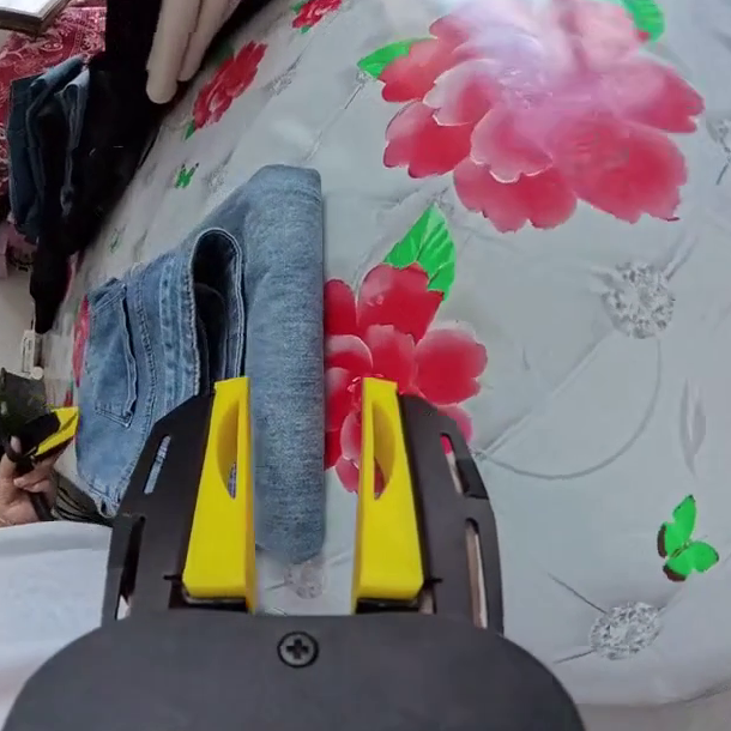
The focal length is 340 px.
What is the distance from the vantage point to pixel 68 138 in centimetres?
35.7

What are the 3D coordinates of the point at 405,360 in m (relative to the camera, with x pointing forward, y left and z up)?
(0.183, -0.022, 0.003)

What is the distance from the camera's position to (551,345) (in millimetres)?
146

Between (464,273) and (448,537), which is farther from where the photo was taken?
(464,273)

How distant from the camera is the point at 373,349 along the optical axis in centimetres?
19.3

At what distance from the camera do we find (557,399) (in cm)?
14.2

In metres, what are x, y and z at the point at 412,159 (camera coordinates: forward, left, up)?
(0.187, -0.033, 0.122)

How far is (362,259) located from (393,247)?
2.1 centimetres

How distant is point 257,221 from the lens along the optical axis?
192 millimetres

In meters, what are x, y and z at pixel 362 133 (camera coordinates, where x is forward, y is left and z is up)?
(0.207, -0.006, 0.159)

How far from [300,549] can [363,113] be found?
0.942ft

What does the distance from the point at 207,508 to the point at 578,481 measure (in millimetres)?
148

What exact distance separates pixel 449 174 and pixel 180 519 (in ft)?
0.659

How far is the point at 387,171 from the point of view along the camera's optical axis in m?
0.195

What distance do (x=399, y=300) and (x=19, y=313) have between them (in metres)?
1.487

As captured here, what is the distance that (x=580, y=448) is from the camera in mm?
134

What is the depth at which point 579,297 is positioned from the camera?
0.460 feet

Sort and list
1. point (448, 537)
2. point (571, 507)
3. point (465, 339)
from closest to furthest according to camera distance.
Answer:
1. point (448, 537)
2. point (571, 507)
3. point (465, 339)

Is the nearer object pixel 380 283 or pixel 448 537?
pixel 448 537

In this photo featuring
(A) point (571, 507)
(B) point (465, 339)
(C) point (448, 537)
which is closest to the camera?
(C) point (448, 537)

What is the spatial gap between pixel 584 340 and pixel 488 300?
49 mm

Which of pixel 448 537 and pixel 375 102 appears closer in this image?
pixel 448 537

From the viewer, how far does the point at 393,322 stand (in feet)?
0.617
